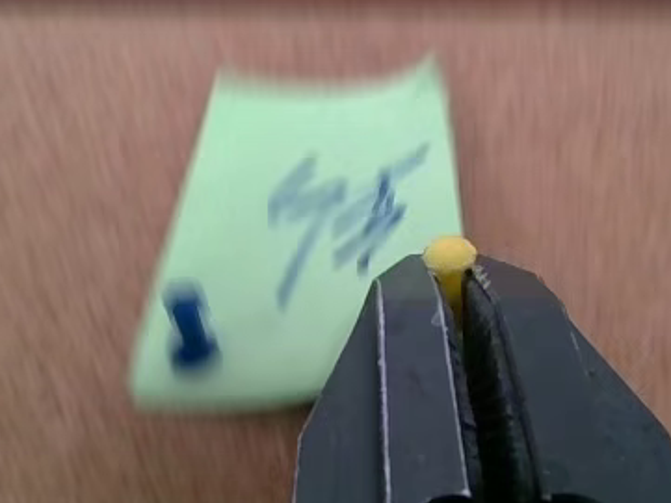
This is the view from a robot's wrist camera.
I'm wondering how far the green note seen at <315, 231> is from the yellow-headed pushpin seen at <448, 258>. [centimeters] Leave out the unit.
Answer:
4.5
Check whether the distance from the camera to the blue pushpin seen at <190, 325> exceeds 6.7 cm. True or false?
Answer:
true
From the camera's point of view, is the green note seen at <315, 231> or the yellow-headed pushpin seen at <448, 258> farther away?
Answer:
green note
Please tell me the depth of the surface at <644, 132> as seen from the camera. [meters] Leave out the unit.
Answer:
0.150
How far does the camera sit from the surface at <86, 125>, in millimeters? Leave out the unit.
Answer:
162
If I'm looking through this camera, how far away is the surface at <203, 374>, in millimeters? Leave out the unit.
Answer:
116
